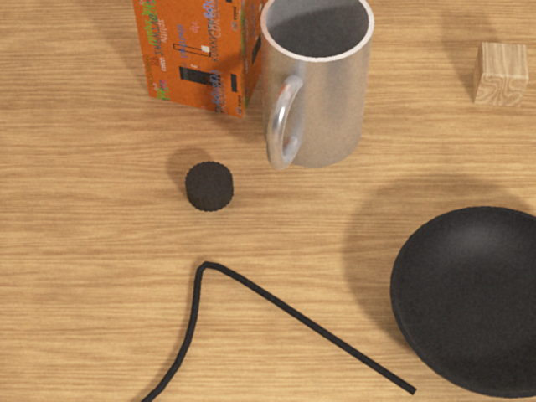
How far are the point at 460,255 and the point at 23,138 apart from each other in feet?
1.00

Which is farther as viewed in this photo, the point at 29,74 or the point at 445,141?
the point at 29,74

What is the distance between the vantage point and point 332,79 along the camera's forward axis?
0.54 metres

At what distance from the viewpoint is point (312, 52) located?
0.61m

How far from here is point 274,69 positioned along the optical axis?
551mm

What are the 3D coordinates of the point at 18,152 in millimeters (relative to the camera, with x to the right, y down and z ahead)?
(-170, -33, 622)

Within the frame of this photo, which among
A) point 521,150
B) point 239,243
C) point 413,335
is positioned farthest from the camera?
point 521,150

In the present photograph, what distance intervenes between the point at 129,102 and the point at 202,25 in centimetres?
10.2

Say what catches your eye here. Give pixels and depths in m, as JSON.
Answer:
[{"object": "cap", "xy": [209, 186], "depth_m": 0.587}, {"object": "mug", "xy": [314, 81], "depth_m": 0.542}]

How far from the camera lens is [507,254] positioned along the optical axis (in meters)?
0.56

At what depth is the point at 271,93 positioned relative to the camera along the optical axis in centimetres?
57.2

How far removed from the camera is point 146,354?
53.5cm

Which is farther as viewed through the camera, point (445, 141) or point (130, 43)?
point (130, 43)

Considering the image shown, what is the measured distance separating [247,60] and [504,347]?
249mm

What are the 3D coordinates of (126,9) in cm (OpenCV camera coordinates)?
(-10.9, -14.7, 70.1)

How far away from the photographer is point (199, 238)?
1.905 ft

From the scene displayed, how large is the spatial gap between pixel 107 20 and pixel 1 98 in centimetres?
10.4

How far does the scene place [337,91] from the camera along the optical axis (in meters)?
0.55
